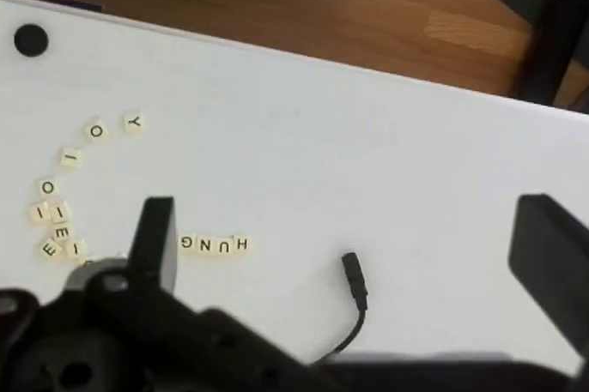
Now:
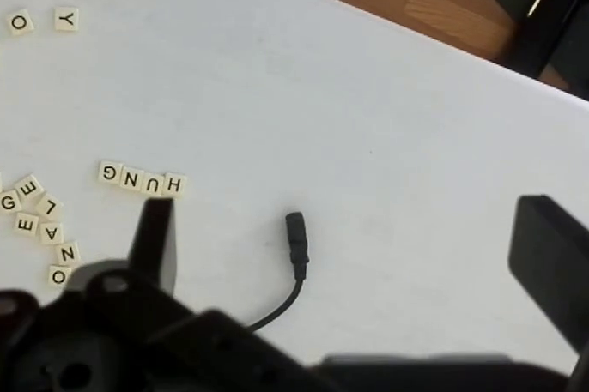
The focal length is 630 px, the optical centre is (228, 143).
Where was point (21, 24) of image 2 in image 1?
[98, 132]
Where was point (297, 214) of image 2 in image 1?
[351, 255]
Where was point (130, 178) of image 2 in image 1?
[205, 244]
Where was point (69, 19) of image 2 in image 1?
[136, 122]
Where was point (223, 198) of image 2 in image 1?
[285, 249]
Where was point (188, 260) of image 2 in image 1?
[263, 306]
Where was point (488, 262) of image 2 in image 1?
hidden
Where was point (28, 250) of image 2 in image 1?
hidden
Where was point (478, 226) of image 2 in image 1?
hidden
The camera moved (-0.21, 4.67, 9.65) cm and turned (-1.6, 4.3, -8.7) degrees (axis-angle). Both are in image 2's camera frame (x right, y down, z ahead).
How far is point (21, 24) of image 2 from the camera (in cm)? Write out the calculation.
In image 1: (98, 132)
Lens distortion: small
Corrected for the turn = (98, 132) rotated by (1.6, -4.3, 8.7) degrees = (52, 91)
Shift in y = 91 - 24 = 67 px
Pixels from centre = 91 - 143 = -52 px
Depth = (focal length · move down - pixels from centre · move ahead) / shift = (630 · 4.67 - (-52) · 9.65) / 67 = (2942.1 - (-501.8)) / 67 = 3443.9 / 67 = 51.4 cm
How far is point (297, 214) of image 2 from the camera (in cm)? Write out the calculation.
In image 1: (351, 255)
Lens distortion: small
Corrected for the turn = (351, 255) rotated by (1.6, -4.3, 8.7) degrees = (286, 249)
Shift in y = 249 - 214 = 35 px
Pixels from centre = 249 - 143 = 106 px
Depth = (focal length · move down - pixels from centre · move ahead) / shift = (630 · 4.67 - 106 · 9.65) / 35 = (2942.1 - 1022.9) / 35 = 1919.2 / 35 = 54.8 cm
